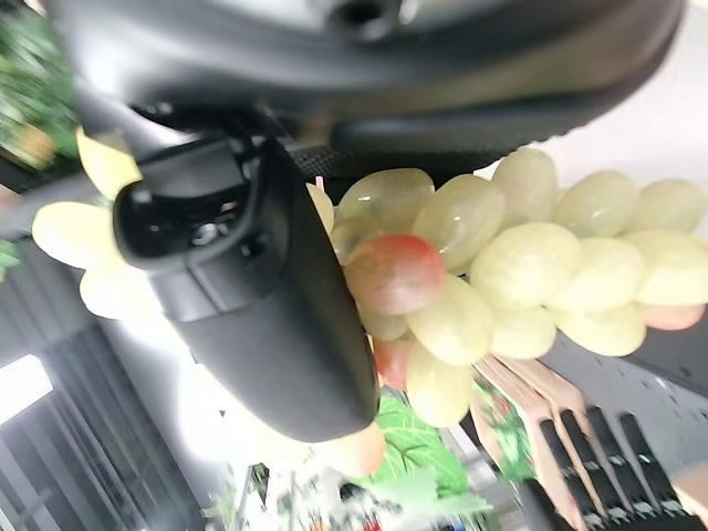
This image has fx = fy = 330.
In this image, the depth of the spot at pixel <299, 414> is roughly 78 mm.
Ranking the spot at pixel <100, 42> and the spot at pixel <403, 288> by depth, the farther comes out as the spot at pixel <403, 288>.
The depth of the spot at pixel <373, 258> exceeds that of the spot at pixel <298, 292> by 22 mm.
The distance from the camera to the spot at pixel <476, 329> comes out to 91 mm.
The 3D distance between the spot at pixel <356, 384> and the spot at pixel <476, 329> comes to 36 mm.
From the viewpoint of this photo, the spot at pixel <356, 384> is 83 mm away.
